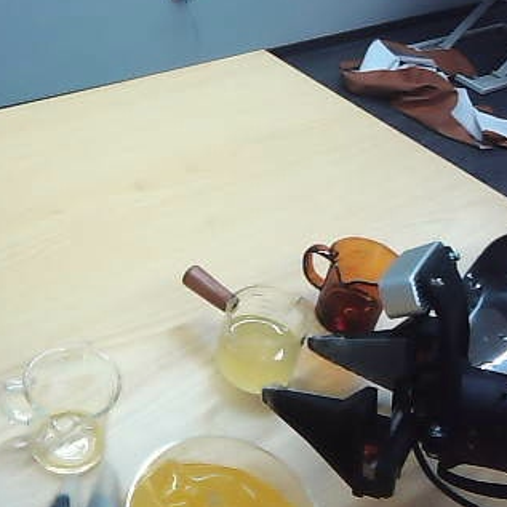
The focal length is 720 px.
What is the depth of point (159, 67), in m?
2.526
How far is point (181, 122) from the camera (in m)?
0.832
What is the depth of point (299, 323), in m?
0.589
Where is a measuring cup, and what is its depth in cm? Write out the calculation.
Position in the image: (64, 392)
Endpoints: (28, 434), (119, 376)
Size in the image = √((119 - 28)² + (434 - 376)²) = 108 px
Real size ≈ 7.9 cm
Depth = focal length · real size / size in the image = 720 · 7.9 / 108 = 52.7 cm
